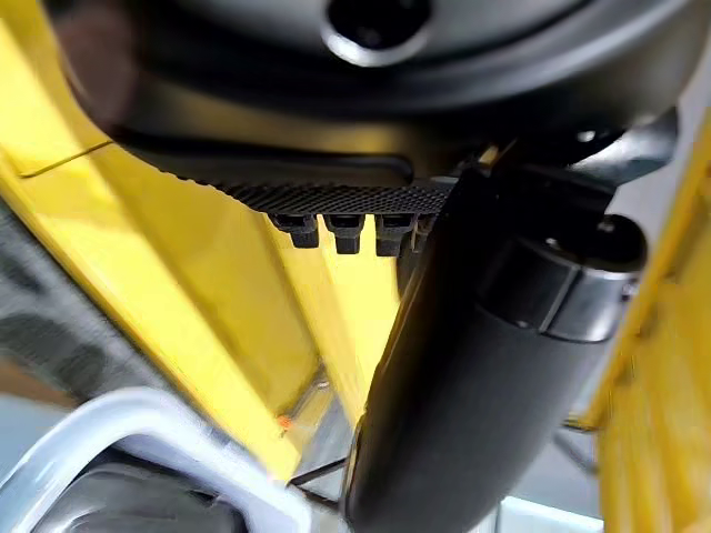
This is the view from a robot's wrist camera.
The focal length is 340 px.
### Say the depth of the spot at <429, 189>. In inches, please.
~3.3 in

### how far the spot at <373, 425> from the spot at <496, 475>
In inches, please.
~1.0 in

### From the camera, how far is the spot at <373, 425> in inches?
~2.9 in

